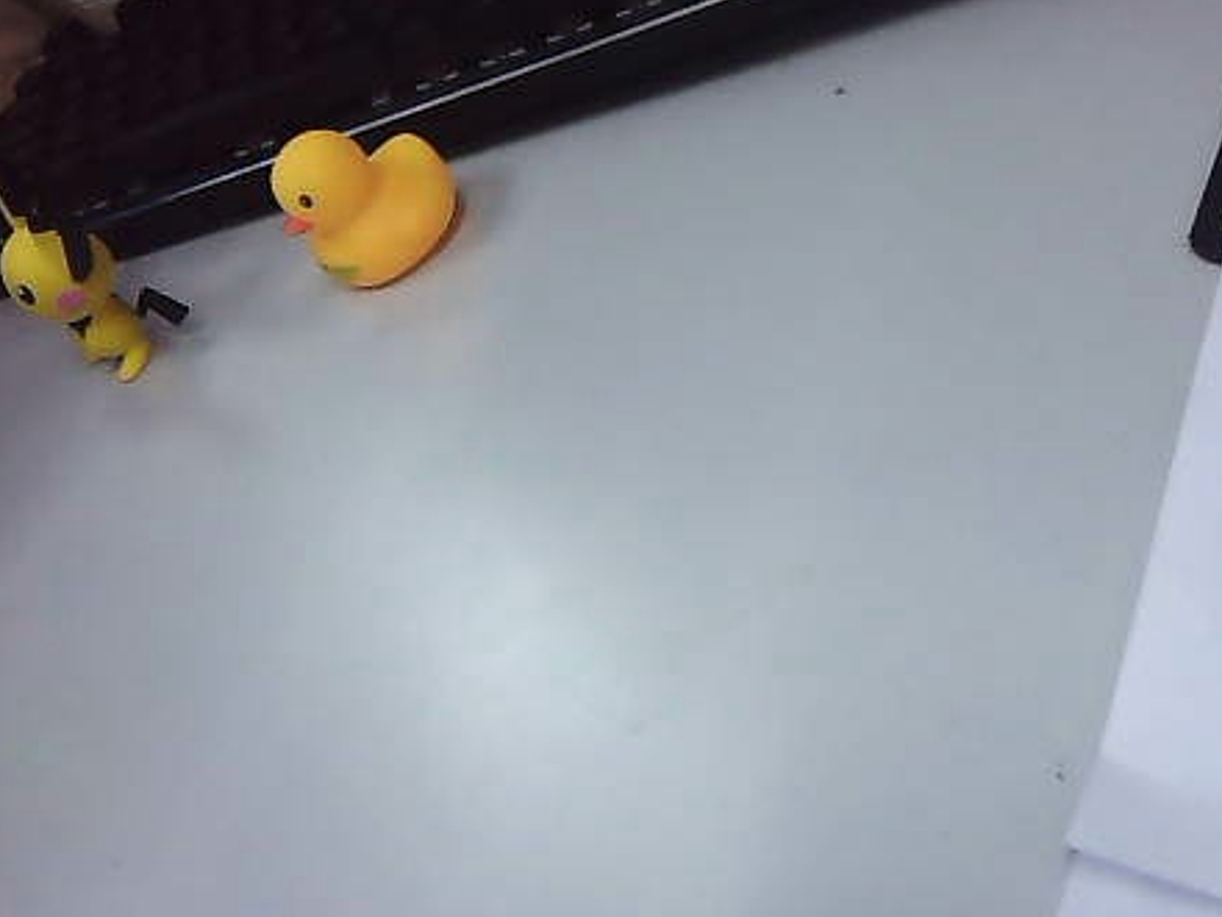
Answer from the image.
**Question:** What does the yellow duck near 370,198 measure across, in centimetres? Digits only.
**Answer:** 4.5

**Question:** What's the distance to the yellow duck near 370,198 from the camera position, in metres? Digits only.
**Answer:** 0.362

